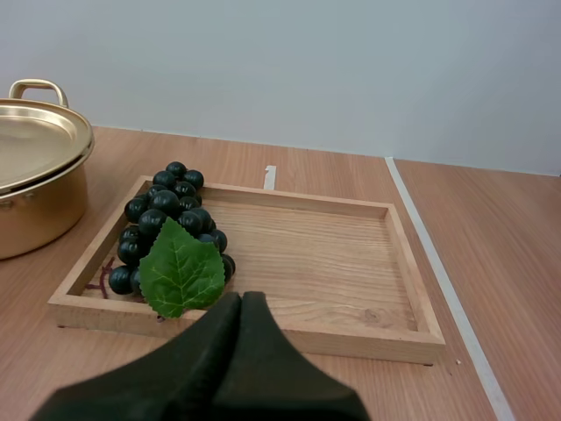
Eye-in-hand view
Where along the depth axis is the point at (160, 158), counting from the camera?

0.42 meters.

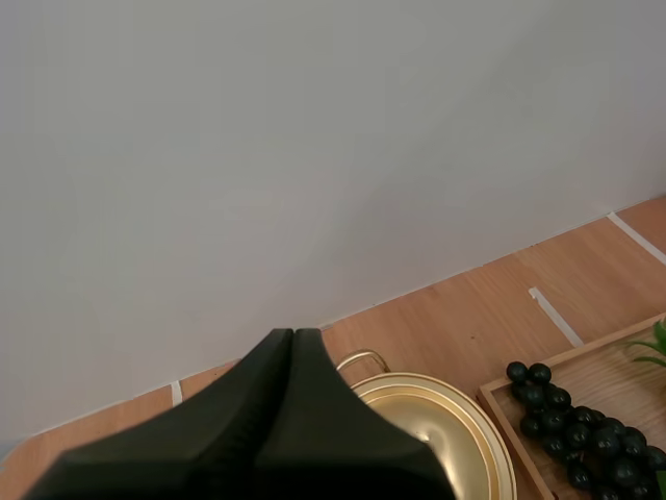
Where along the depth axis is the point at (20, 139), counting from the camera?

0.25 meters.

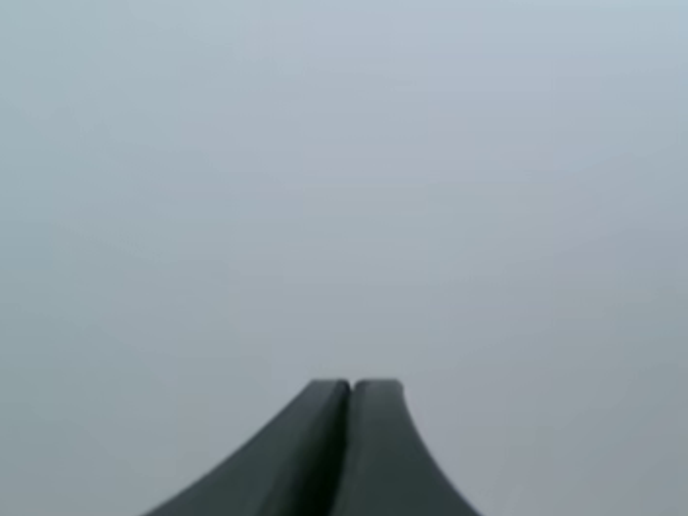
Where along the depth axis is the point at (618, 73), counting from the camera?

0.40 meters.

